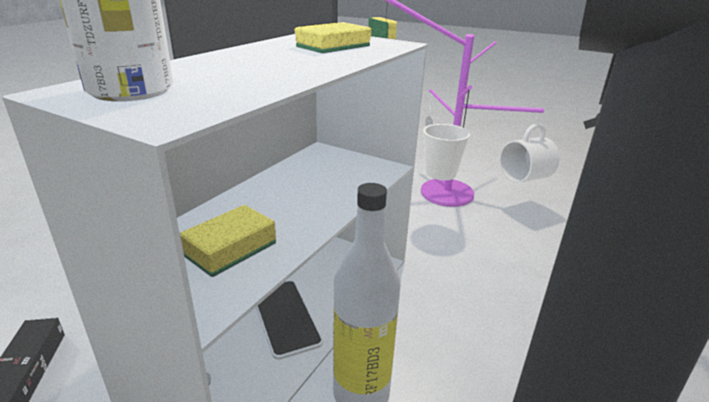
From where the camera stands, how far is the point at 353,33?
1.967ft

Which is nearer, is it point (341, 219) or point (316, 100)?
point (341, 219)

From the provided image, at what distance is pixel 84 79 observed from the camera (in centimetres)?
37.3

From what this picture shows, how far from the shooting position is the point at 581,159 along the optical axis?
1.301m

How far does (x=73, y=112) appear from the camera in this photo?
0.354 meters

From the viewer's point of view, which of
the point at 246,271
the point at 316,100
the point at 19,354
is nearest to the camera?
the point at 246,271

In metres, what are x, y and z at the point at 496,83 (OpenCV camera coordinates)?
(0.641, -0.531, 2.038)

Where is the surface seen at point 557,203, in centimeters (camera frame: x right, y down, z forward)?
(47.9, 0.7, 106.4)

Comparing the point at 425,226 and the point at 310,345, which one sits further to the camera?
the point at 425,226

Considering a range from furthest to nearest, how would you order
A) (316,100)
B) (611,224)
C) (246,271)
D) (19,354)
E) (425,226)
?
1. (425,226)
2. (316,100)
3. (19,354)
4. (246,271)
5. (611,224)

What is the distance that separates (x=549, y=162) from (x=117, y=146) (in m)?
0.841

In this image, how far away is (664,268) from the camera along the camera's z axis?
190 millimetres

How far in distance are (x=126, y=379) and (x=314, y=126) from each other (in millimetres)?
487

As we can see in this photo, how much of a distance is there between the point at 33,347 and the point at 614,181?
706mm

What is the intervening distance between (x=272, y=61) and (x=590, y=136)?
4.206 ft

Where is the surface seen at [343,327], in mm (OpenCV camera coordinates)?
(-13, 143, 508)

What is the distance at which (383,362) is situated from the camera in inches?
20.87

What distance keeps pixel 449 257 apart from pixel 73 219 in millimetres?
638

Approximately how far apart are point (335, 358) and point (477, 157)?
0.889 meters

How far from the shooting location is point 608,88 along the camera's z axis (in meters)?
0.203

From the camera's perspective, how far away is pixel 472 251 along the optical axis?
885 mm

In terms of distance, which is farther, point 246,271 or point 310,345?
point 310,345

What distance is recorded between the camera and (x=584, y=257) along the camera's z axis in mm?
214
